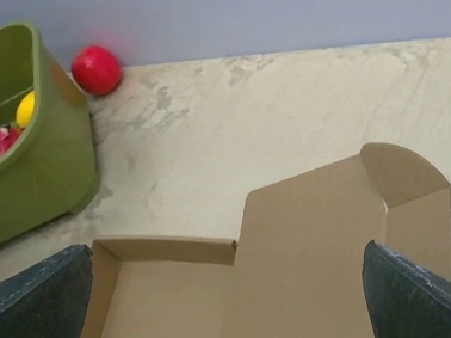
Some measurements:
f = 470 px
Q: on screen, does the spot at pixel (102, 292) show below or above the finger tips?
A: The spot at pixel (102, 292) appears below the finger tips in the picture.
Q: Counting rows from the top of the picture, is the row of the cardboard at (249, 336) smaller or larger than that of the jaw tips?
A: The row number is larger for the cardboard at (249, 336).
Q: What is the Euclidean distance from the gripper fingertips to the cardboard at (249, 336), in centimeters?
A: 29.1 centimeters away.
